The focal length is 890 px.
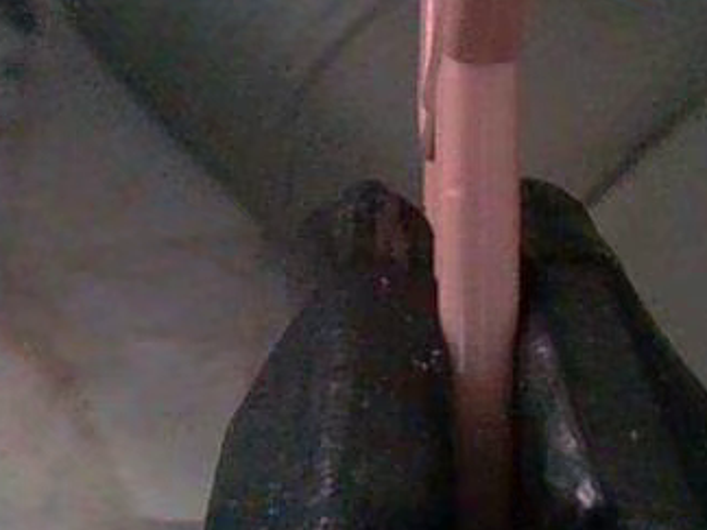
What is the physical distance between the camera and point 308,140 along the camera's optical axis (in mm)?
465

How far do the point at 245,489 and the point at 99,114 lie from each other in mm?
868

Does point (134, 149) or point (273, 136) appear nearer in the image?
point (273, 136)

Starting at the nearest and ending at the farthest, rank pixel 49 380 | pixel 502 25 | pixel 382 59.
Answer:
pixel 502 25 → pixel 382 59 → pixel 49 380

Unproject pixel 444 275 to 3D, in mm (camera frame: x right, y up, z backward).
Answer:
(7, -1, -69)

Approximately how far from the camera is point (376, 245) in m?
0.074

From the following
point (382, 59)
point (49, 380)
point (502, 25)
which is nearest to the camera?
point (502, 25)

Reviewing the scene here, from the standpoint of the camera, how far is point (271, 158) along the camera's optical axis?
50.2 centimetres

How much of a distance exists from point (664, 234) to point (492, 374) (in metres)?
0.371

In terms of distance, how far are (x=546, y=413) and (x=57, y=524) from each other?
0.739 meters

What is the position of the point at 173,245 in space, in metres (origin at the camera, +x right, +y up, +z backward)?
(-0.169, 0.019, -0.840)

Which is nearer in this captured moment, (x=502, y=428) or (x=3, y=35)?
(x=502, y=428)

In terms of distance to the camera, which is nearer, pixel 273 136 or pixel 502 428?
pixel 502 428

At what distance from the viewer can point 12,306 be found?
0.802m

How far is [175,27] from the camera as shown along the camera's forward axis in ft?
1.652

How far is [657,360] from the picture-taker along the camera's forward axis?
6.6 centimetres

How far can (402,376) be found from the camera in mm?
64

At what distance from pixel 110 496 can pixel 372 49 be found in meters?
0.476

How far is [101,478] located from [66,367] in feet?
0.333

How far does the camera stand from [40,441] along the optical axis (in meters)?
0.760

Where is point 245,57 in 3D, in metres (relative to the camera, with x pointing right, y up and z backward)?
(-0.058, 0.112, -0.471)

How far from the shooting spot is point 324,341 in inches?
2.61

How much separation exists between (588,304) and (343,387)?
0.065ft
